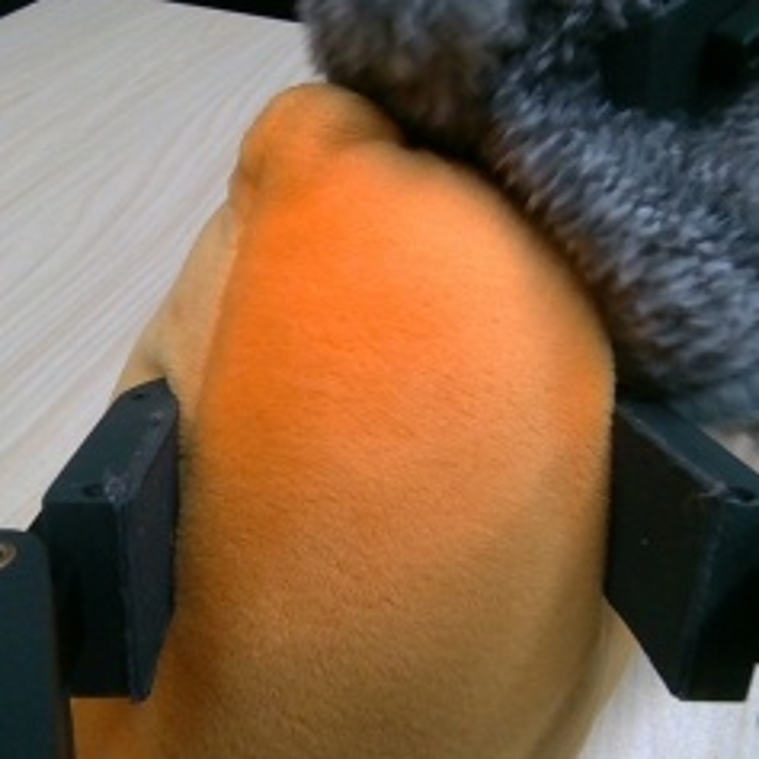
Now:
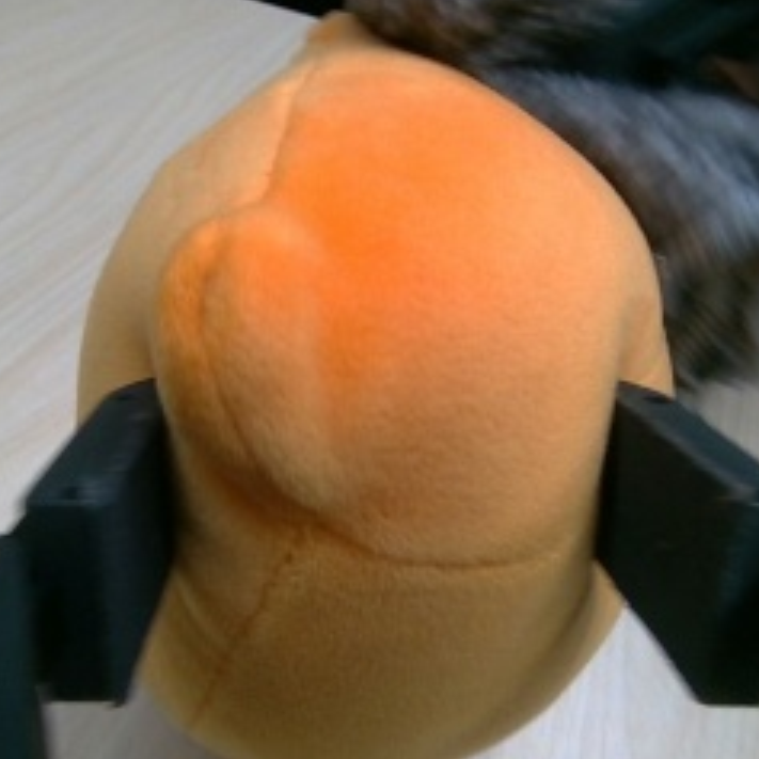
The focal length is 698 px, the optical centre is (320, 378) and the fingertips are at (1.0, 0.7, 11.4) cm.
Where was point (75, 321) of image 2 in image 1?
[102, 367]
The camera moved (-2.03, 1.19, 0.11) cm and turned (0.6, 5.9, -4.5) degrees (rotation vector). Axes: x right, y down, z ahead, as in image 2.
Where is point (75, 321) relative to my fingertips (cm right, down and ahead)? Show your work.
In image 1: (102, 367)
Lens distortion: small
With the camera's turn undone = (102, 367) rotated by (-0.6, -5.9, 4.5) degrees = (22, 353)
Disparity in x = 22 - 75 = -53 px
Pixels from centre = 22 - 320 = -298 px
Depth = (focal length * move right - pixels from centre * move ahead) / disparity = (698 * (-2.03) - (-298) * 0.11) / (-53) = (-1416.94 - (-32.78)) / (-53) = -1384.16 / (-53) = 26.1 cm
Right of the camera = (x - centre x) * depth / focal length = (75 - 320) * 26.1 / 698 = -9.2 cm
Down from the camera = (y - centre y) * depth / focal length = (321 - 378) * 26.1 / 698 = -2.1 cm
From the fingertips = (right, down, depth) - fingertips = (-9.2, -2.1, 26.1) - (1.0, 0.7, 11.4) = (-10.2, -2.8, 14.7) cm
Would the fingertips close on that exact spot? no
